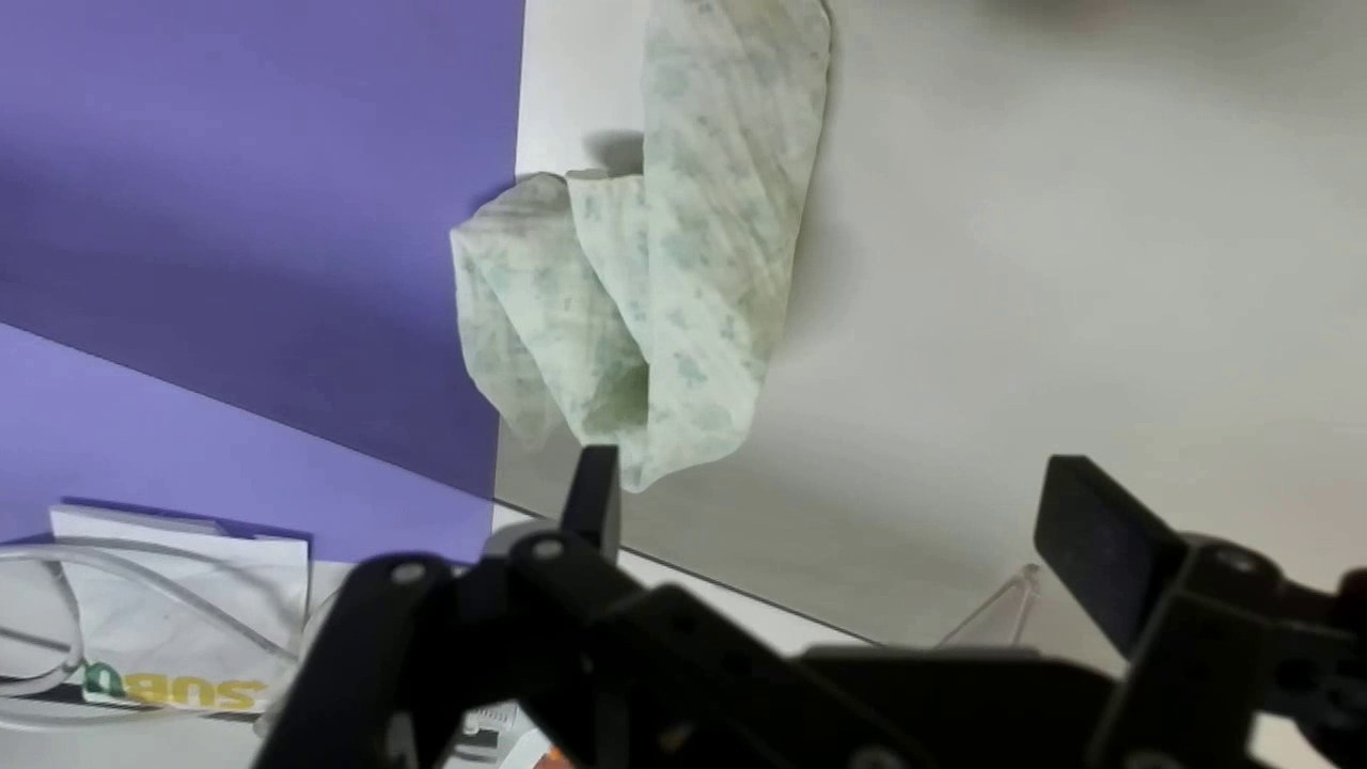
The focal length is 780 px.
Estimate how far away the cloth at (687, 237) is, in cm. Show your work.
Physical size ≈ 12.5 cm
Edges: (494, 200), (792, 258)
Apparent size = sqrt((792 - 494)^2 + (258 - 200)^2) = 304 px
Depth = focal length * physical size / apparent size = 780 * 12.5 / 304 = 32.1 cm
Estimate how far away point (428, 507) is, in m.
0.426
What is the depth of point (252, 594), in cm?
44.4
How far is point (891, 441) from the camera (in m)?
0.425
